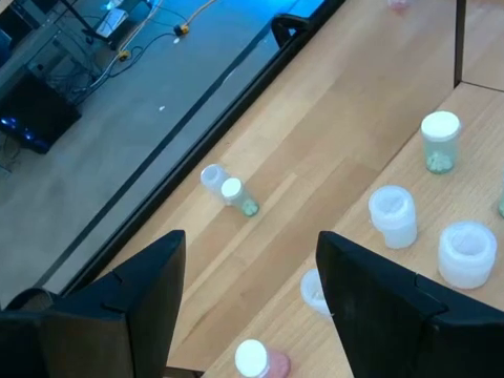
Looking through the camera, the pink bottle located at [263, 362] is about 25.4 centimetres away.
Measured against the claw, the white cap located at [467, 242] lies right.
The side of the gripper that the pink bottle located at [263, 362] is on is the right.
Along where the gripper points, the separation between its tips and the white cap located at [467, 242] is 10.8 centimetres.
